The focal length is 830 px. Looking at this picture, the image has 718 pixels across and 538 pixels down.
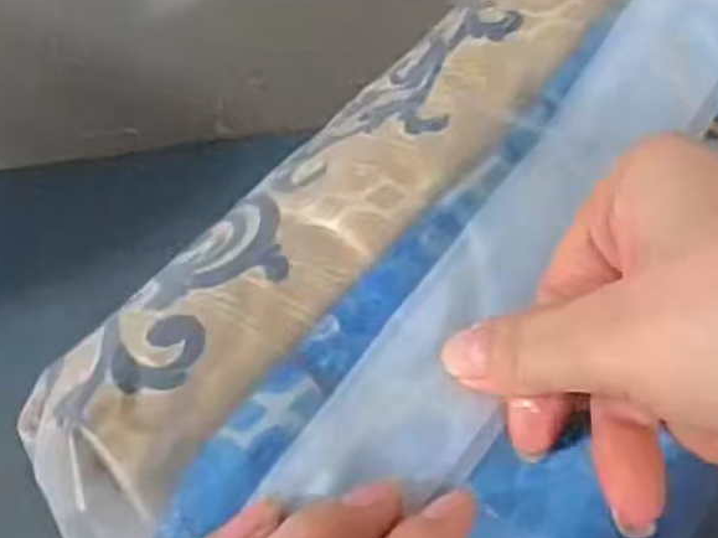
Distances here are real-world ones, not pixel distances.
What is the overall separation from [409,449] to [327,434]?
0.072 ft

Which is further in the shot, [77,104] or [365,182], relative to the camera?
[77,104]

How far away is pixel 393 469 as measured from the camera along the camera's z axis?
0.709 ft

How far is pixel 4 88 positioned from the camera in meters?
0.795

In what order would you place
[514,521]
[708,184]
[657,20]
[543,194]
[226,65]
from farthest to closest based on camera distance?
1. [226,65]
2. [657,20]
3. [543,194]
4. [514,521]
5. [708,184]

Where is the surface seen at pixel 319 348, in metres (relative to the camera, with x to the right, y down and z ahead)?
(-0.011, 0.022, 0.231)

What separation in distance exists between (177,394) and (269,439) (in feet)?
0.091

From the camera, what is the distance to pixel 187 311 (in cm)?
23.9

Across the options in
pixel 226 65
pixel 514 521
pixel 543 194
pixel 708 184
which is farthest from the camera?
pixel 226 65

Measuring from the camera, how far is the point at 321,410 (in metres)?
0.222

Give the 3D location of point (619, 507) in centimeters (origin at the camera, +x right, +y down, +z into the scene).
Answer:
(6.1, 5.6, 19.2)

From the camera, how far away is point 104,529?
215 mm

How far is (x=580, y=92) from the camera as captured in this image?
0.920 feet

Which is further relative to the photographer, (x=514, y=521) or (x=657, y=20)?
(x=657, y=20)

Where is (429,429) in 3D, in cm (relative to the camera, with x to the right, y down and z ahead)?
(1.9, 4.3, 22.2)

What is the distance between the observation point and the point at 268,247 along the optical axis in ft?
0.829

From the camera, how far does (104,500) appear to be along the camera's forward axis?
8.49 inches

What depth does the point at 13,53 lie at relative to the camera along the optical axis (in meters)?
0.774

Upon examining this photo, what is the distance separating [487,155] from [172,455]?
0.134 metres

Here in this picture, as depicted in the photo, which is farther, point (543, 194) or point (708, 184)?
point (543, 194)

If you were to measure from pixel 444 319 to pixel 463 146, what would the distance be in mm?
64

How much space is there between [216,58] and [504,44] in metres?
0.550

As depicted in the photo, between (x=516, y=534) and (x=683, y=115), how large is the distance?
15.1 centimetres
